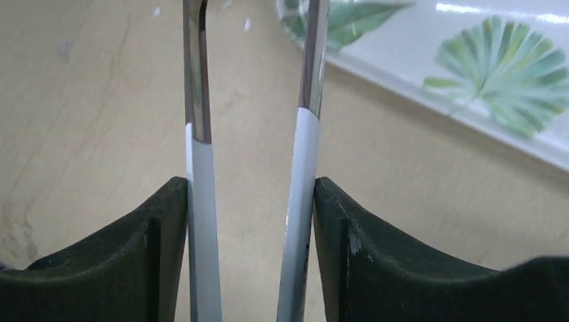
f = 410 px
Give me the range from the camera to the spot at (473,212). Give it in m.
0.243
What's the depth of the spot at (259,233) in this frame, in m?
0.271
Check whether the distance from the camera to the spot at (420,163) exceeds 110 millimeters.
Yes.
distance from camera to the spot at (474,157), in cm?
24.2
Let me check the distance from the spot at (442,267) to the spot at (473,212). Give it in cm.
18.7
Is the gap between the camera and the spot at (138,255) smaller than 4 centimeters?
No.
